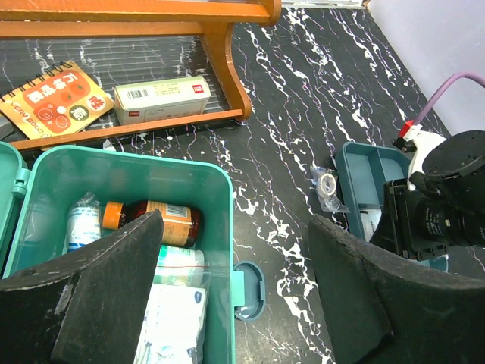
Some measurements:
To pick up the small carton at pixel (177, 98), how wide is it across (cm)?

Looks like 4.6cm.

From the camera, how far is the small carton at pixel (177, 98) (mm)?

The camera is 366mm from the small carton at pixel (177, 98).

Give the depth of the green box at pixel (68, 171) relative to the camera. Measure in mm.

It's roughly 257mm from the lens.

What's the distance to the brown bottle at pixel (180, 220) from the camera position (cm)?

About 31.0cm from the camera.

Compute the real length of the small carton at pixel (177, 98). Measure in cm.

It's about 11.8cm long.

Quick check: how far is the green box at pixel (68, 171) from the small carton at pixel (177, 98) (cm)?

About 16.2cm.

